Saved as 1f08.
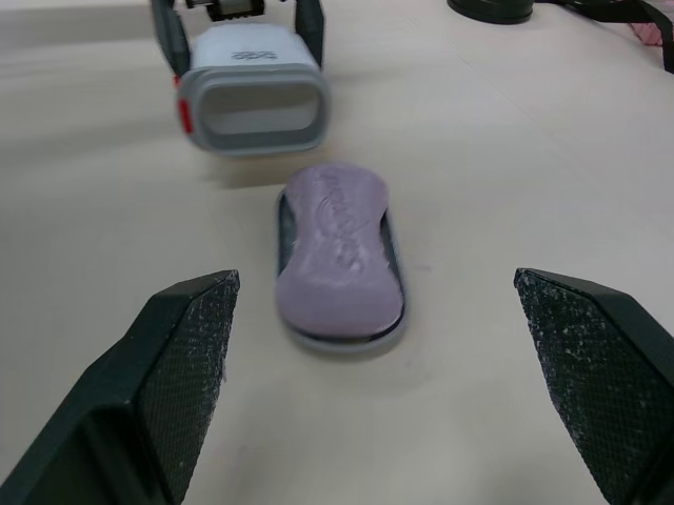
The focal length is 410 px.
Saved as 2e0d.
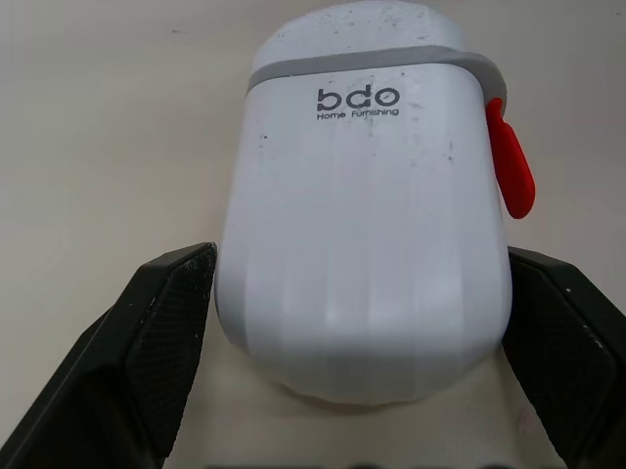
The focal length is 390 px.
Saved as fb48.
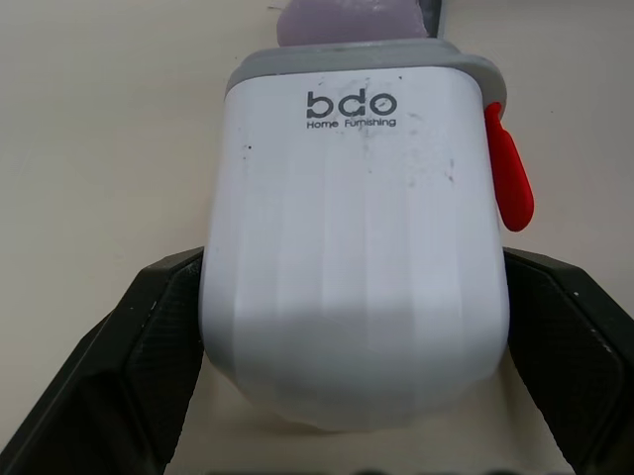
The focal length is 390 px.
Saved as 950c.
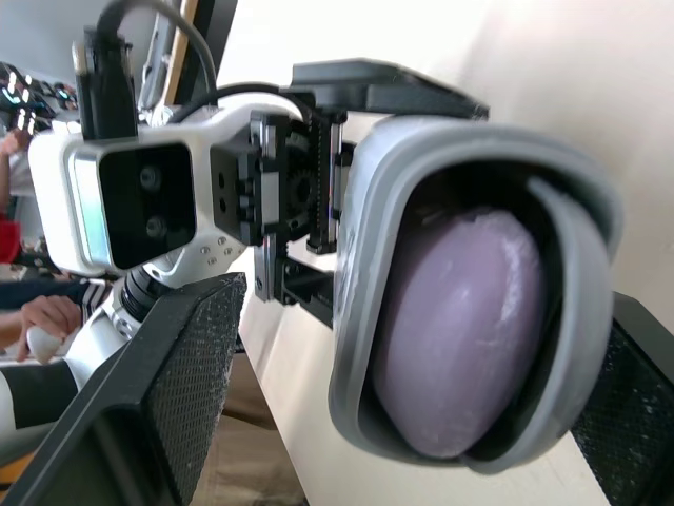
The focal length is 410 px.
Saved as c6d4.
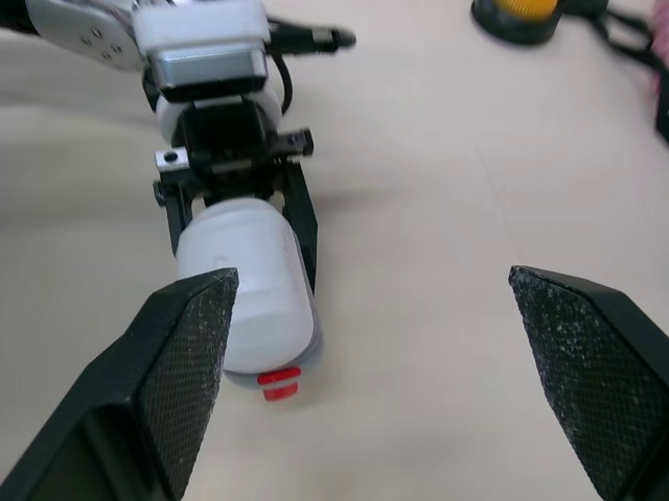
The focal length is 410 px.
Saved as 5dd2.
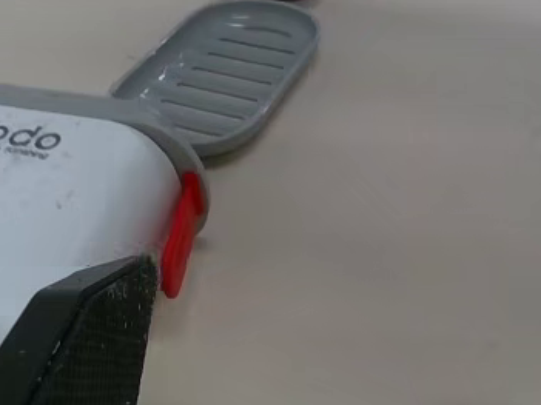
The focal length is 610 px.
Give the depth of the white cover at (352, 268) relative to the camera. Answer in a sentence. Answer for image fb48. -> I'd estimate 67 millimeters.
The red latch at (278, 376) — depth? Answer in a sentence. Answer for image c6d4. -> That's 159 millimeters.
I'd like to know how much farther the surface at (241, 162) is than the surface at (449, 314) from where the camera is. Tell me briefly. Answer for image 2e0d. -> Around 24 millimeters, I think.
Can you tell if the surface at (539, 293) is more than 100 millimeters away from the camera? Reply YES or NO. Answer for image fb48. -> NO
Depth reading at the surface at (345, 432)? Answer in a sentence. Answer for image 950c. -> It's roughly 74 millimeters from the lens.
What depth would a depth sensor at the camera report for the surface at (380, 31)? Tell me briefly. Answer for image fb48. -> Roughly 104 millimeters from the viewpoint.
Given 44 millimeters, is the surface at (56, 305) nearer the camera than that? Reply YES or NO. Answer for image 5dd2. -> NO
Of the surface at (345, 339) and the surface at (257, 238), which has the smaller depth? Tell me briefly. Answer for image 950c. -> The surface at (345, 339), it seems.
